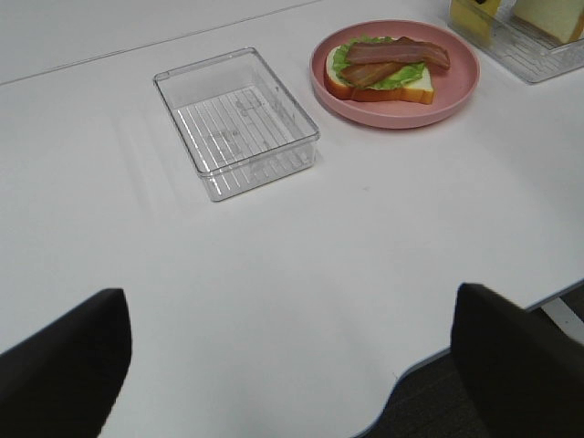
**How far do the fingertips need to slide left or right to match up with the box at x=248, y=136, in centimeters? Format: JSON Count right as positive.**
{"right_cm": -4.4}

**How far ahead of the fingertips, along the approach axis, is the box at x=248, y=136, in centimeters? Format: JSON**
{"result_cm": 42.9}

